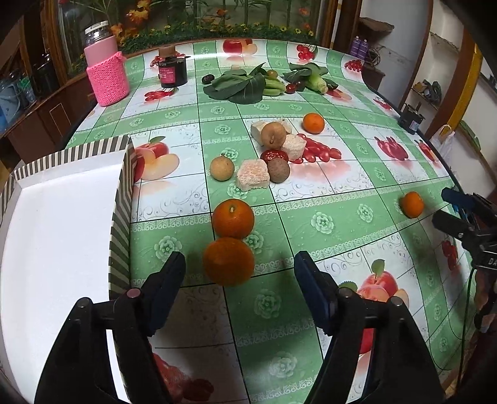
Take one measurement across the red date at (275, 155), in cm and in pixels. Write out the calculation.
Real size ≈ 2.8 cm
Edge pixels: (260, 158), (287, 154)
Size in pixels = √((287 − 260)² + (158 − 154)²) = 27 px
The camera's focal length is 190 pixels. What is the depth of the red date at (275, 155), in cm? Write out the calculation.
Depth = focal length × real size / size in pixels = 190 × 2.8 / 27 = 19.7 cm
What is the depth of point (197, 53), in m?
0.378
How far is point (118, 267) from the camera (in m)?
0.106
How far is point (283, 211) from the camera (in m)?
0.168
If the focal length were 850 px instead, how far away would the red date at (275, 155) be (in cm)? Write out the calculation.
Depth = focal length × real size / size in pixels = 850 × 2.8 / 27 = 88.1 cm
